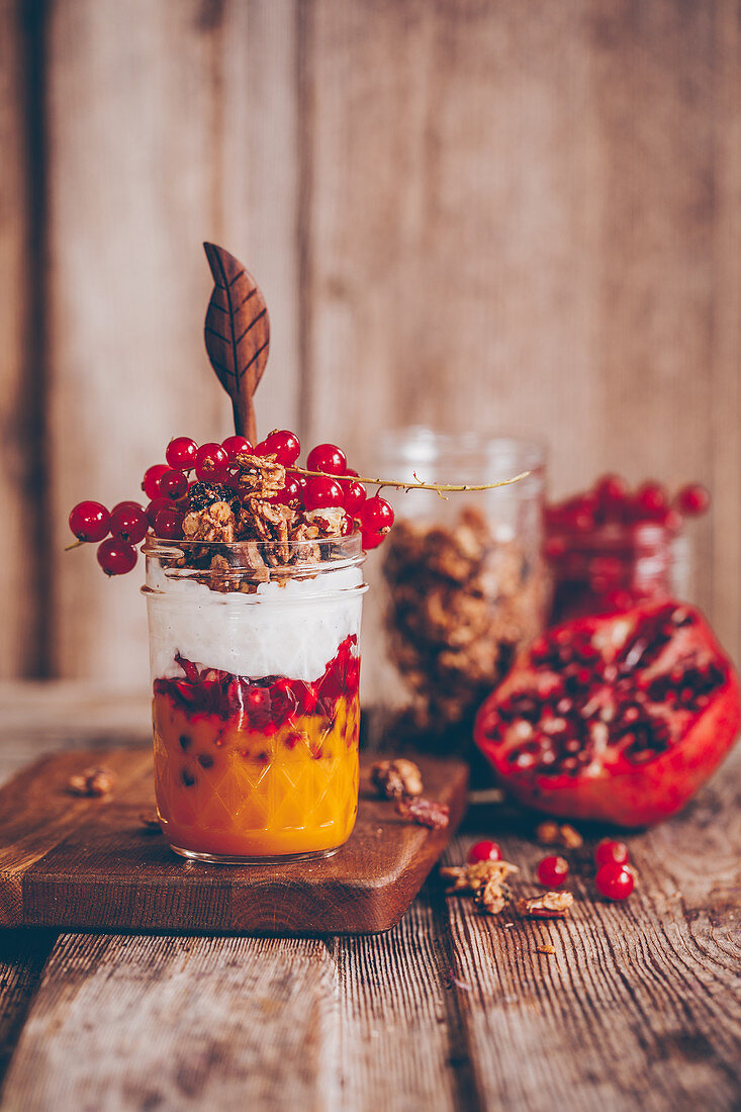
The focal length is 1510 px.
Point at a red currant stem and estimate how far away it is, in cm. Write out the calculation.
Pixel: (412, 485)
Opposite edges: (286, 469), (524, 478)
Size in the image = √((524 - 286)² + (478 - 469)²) = 238 px
True size ≈ 6.8 cm
Depth = focal length · true size / size in the image = 1510 · 6.8 / 238 = 43.1 cm
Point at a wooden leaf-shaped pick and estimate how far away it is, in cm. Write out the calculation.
Pixel: (237, 335)
Opposite edges: (221, 248), (251, 442)
Size in the image = √((251 - 221)² + (442 - 248)²) = 196 px
True size ≈ 6.0 cm
Depth = focal length · true size / size in the image = 1510 · 6.0 / 196 = 46.2 cm
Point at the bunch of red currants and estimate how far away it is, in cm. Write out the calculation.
Pixel: (224, 471)
Opposite edges: (69, 516), (363, 482)
Size in the image = √((363 - 69)² + (516 - 482)²) = 296 px
True size ≈ 8.7 cm
Depth = focal length · true size / size in the image = 1510 · 8.7 / 296 = 44.4 cm
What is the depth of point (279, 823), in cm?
44.6
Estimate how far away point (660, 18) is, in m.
0.68
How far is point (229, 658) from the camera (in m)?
0.44
